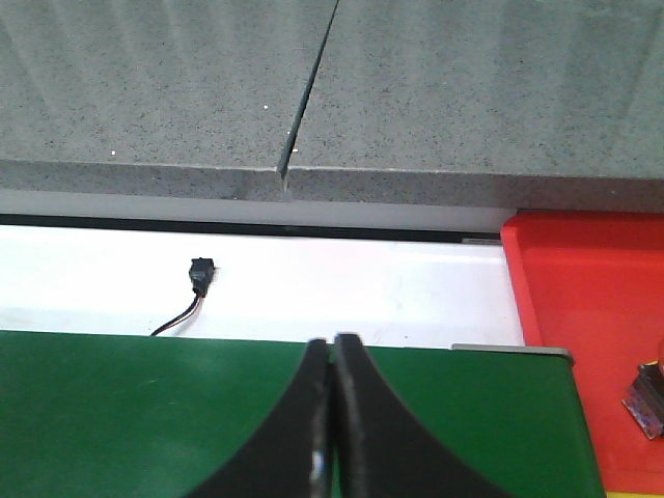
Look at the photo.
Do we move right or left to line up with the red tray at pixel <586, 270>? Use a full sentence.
From the hand's current position, the red tray at pixel <586, 270> is to the right.
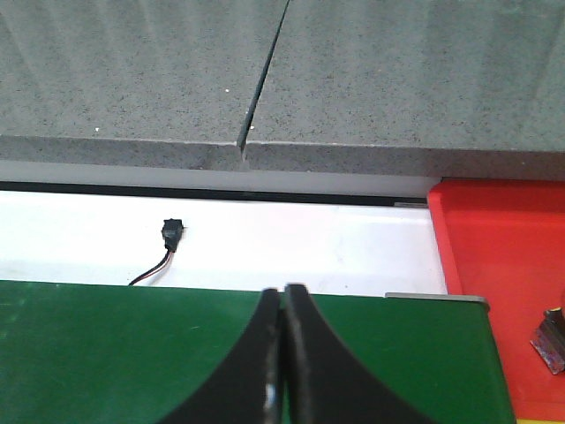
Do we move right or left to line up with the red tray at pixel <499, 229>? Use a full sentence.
From the hand's current position, the red tray at pixel <499, 229> is to the right.
